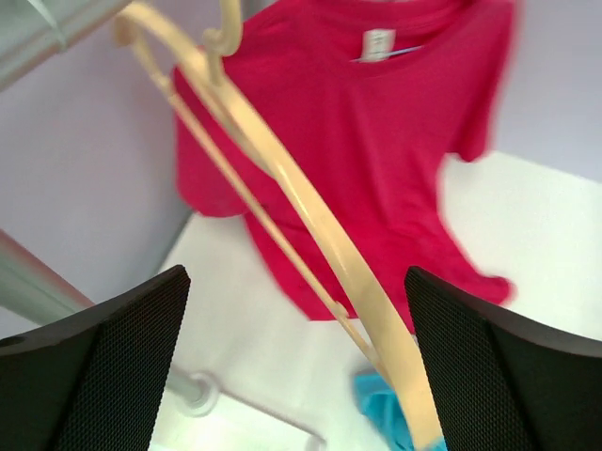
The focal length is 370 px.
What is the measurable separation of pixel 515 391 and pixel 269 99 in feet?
1.19

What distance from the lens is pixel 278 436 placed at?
48.7 centimetres

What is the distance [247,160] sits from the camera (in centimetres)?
42.4

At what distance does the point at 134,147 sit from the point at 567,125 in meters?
0.73

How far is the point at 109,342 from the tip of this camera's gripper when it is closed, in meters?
0.08

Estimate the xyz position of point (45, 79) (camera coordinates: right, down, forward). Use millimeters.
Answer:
(-233, -136, 329)

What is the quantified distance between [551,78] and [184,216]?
0.66m

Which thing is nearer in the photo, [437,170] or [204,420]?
[204,420]

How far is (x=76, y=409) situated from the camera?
0.251 feet

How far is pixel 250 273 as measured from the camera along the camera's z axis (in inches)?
23.91

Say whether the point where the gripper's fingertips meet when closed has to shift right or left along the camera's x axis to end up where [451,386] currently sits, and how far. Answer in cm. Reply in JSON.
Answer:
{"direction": "right", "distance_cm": 4.6}

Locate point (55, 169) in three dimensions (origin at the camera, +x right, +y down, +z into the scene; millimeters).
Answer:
(-254, -61, 372)

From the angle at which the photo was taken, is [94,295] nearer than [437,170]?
Yes

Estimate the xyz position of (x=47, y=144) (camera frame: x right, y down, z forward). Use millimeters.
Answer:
(-249, -83, 353)

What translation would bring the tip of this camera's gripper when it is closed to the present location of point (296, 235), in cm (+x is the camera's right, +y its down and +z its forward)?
(-0.7, -0.9, 41.5)

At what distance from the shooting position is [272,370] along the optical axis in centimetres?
54.1

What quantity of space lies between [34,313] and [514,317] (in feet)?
0.54

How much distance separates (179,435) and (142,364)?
0.47m

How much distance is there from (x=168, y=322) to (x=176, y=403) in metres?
0.45

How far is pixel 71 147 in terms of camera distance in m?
0.38

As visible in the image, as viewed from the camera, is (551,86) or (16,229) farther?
(551,86)

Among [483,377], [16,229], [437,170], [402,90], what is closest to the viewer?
[483,377]

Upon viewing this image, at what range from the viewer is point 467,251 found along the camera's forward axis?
2.134 ft

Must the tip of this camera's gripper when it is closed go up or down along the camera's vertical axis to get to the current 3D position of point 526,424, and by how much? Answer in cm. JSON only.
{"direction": "down", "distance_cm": 2.0}

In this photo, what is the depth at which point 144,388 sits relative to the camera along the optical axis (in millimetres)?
109

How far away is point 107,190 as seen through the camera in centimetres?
46.3

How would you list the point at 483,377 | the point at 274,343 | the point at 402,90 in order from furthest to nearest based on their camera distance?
1. the point at 274,343
2. the point at 402,90
3. the point at 483,377
